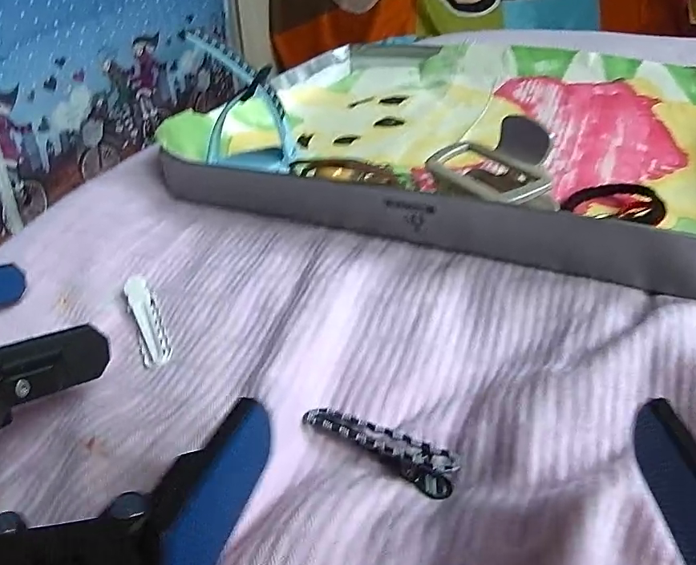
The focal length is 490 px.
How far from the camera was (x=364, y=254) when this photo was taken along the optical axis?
0.23 meters

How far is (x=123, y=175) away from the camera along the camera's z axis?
0.32 m

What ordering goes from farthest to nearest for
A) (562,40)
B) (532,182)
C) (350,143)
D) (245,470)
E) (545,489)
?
(562,40) → (350,143) → (532,182) → (545,489) → (245,470)

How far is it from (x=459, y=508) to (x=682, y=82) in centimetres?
35.9

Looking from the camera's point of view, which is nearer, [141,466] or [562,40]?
[141,466]

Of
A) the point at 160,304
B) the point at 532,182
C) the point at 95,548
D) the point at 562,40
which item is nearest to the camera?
the point at 95,548

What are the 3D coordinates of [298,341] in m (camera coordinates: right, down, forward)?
(-0.019, 0.023, 0.191)

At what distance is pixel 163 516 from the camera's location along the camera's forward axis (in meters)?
0.07

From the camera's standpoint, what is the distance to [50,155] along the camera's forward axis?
0.79 m

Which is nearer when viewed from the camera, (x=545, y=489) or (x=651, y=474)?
(x=651, y=474)

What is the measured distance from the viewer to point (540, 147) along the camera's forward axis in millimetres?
205

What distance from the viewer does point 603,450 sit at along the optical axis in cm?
12.9

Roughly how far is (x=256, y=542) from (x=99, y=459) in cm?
6.2

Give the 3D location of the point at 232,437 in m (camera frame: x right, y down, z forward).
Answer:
(-0.025, 0.032, 0.098)

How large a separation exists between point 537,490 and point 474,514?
0.067ft

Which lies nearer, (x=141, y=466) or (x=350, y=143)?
(x=141, y=466)

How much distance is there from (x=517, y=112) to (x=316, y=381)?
0.27 metres

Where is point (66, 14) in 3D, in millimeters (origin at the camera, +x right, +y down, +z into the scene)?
(-576, -496, 740)

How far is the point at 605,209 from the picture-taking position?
0.743 ft

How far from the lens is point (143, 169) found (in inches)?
12.93

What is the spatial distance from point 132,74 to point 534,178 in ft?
3.23

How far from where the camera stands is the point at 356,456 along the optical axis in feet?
0.50

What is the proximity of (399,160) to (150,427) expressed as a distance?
212 millimetres
